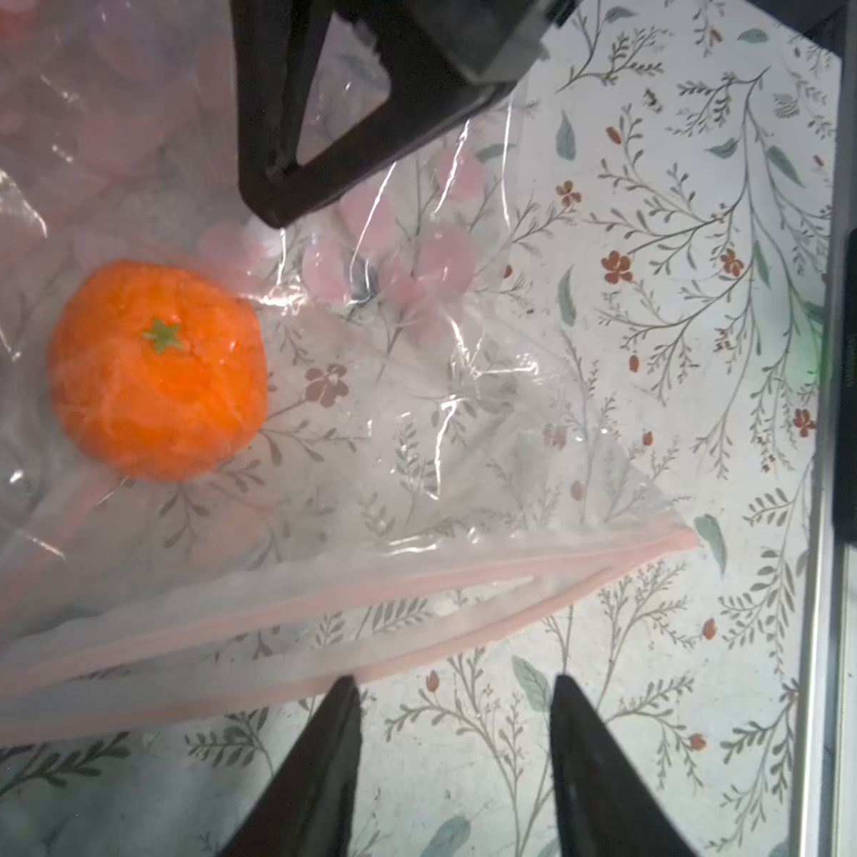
In photo terms, if a rope tied to the orange near (153, 352) is pulled rightwards, does the orange near (153, 352) move away from the centre or toward the centre?
Toward the centre.
For the orange near (153, 352) to be kept by the crop, which half of the frame should be trimmed off, left or right?
Right.
